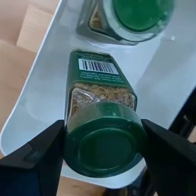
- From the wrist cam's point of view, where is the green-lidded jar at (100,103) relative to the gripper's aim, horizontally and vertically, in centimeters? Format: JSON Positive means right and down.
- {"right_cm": 0, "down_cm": -2}
